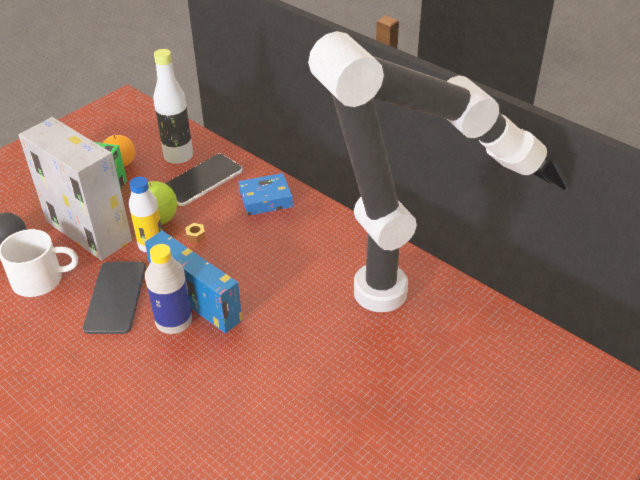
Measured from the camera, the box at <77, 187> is 1.3 meters away.
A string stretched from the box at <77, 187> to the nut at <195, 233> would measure 0.2 meters.
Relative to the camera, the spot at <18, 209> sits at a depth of 1.5 meters.
